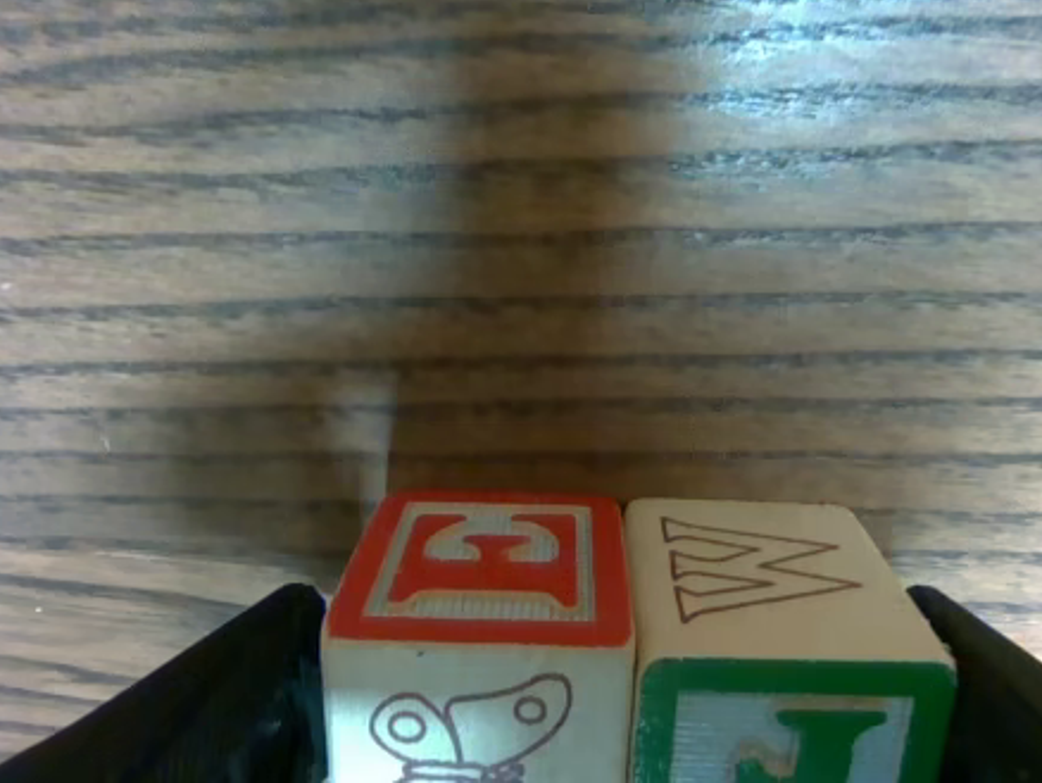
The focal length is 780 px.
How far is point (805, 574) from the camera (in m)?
0.08
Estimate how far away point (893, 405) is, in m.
0.10
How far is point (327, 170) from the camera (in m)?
0.09
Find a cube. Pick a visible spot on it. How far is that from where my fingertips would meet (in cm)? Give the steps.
Where the fingertips would meet: pixel (582, 629), depth ≈ 9.5 cm
Cube: pixel (795, 677), depth ≈ 7.1 cm
Forward = object depth - fingertip depth = 7.1 - 9.5 = -2.4 cm
Right of the fingertips ≈ 2.0 cm
Down from the fingertips ≈ -0.4 cm
Straight-line distance = √(forward² + right² + down²) = √((-2.4)² + 2.0² + (-0.4)²) = 3.1 cm
